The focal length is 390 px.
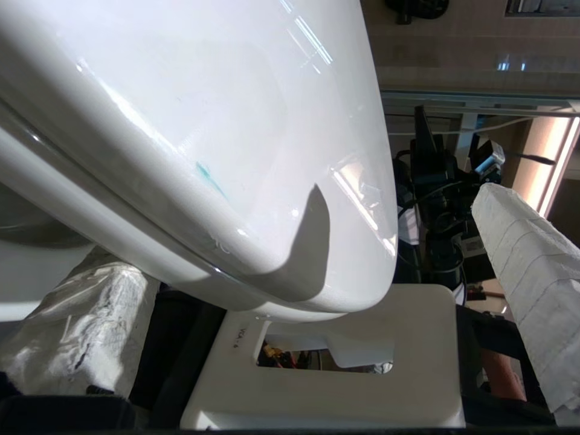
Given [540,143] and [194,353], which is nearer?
[194,353]

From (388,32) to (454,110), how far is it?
0.620m

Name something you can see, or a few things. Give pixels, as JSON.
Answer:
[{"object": "lid", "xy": [191, 120]}]

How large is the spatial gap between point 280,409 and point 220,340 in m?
0.110

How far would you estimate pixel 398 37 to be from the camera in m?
1.610

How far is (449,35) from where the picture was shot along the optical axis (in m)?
1.543

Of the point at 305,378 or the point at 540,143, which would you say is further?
the point at 540,143

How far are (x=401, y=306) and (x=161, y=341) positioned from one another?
0.314 metres

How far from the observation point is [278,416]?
36.3cm

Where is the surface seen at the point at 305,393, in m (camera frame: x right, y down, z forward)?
(0.014, 0.167, 0.370)

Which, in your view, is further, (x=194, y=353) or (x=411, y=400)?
(x=194, y=353)

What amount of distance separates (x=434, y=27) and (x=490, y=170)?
122.7 cm

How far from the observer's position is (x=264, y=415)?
367 millimetres

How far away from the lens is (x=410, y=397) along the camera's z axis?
12.94 inches

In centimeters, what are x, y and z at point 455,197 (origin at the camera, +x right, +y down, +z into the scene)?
(25.9, -3.2, 61.7)

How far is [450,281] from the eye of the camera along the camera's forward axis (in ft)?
2.209

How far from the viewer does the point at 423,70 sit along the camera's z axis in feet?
3.902

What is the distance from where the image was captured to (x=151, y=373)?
482 millimetres
